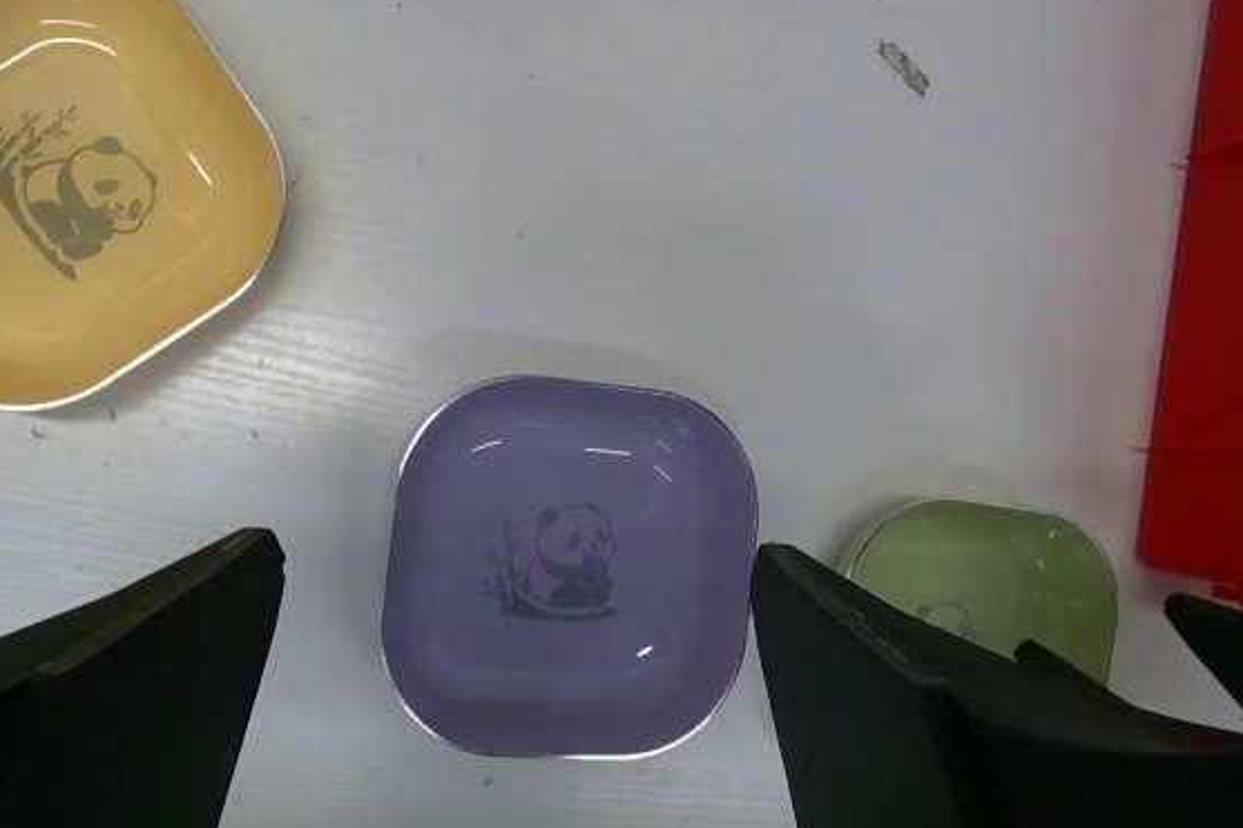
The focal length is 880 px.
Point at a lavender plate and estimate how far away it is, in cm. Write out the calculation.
Location: (570, 603)
Opposite edges: (552, 755), (588, 385)
Size in pixels = √((588 − 552)² + (755 − 385)²) = 372 px
Actual size ≈ 14.7 cm
Distance from the camera = focal length × actual size ÷ size in pixels = 880 × 14.7 ÷ 372 = 34.8 cm
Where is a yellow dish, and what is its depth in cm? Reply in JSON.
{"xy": [59, 175], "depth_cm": 31.3}
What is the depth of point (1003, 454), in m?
0.415
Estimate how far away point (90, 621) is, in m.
0.100
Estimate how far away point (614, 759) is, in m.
0.345
